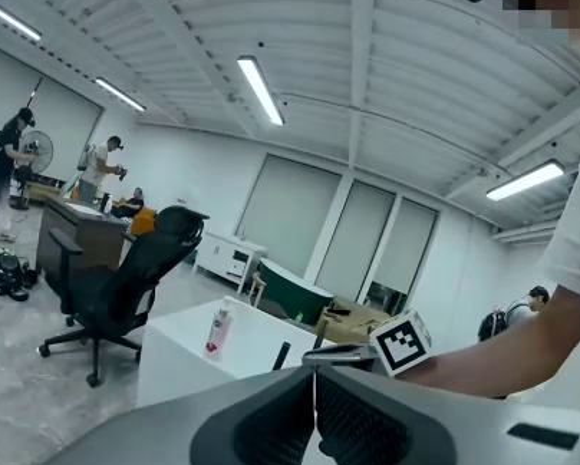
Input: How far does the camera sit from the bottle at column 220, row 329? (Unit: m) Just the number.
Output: 0.70
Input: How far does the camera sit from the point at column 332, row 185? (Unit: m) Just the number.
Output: 3.80
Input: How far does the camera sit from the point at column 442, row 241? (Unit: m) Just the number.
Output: 3.16
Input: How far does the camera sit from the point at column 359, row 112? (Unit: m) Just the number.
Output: 2.18
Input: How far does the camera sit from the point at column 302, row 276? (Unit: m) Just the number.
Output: 3.70
